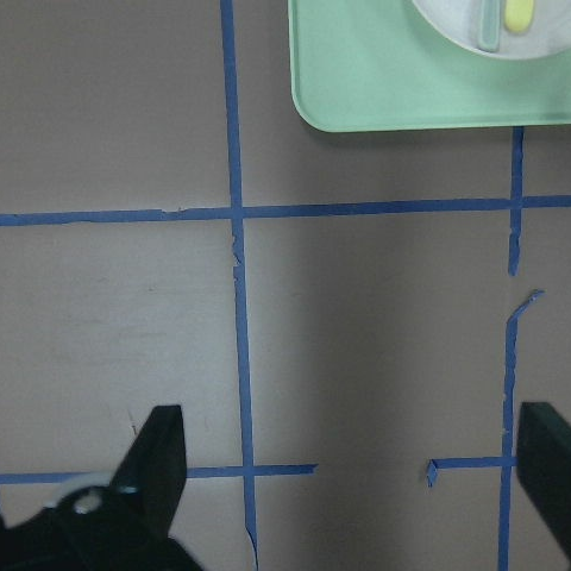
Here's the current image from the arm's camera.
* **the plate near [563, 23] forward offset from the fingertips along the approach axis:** 34.6 cm
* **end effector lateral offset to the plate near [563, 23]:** 18.9 cm to the right
